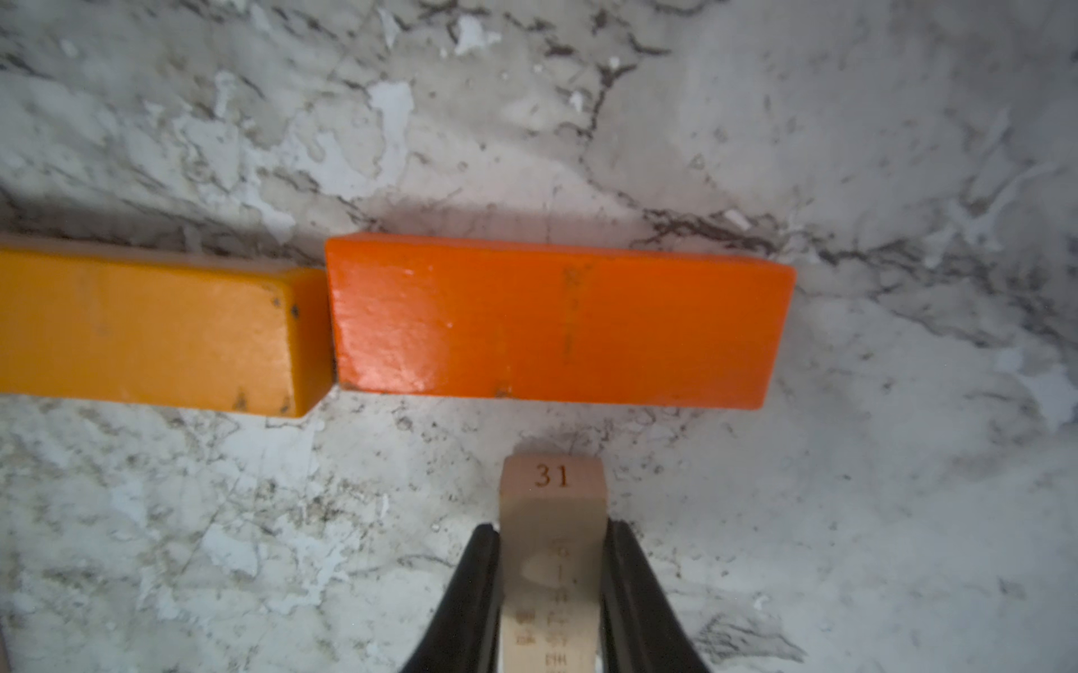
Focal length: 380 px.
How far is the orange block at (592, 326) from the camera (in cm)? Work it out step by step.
Actual size ≈ 8.7 cm
Edge pixels: (332, 310), (779, 338)
Size in pixels = √((779 − 332)² + (338 − 310)²) = 448 px
Depth = focal length × actual size / size in pixels = 380 × 8.7 / 448 = 7.4 cm
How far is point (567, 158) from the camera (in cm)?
7.8
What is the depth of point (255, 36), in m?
0.070
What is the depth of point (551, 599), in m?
0.086
